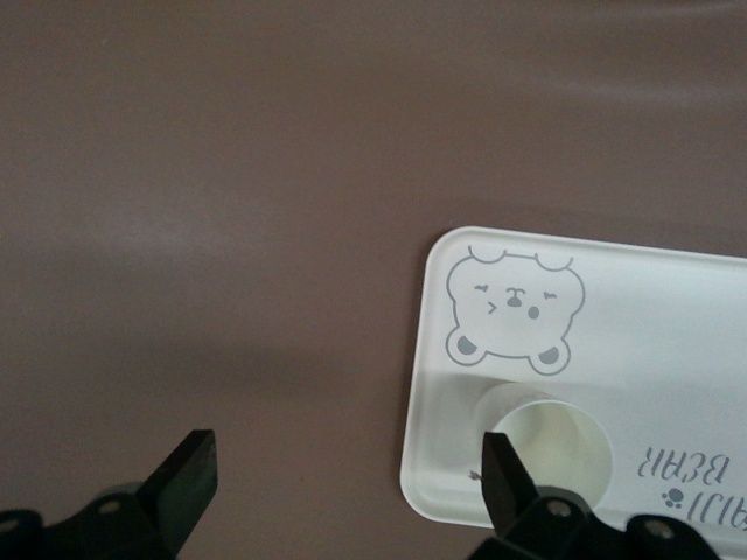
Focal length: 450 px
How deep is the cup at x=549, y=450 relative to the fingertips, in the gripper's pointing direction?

roughly 168 mm

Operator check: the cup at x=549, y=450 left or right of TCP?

right

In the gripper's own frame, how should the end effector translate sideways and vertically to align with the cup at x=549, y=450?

right: 139 mm; down: 78 mm

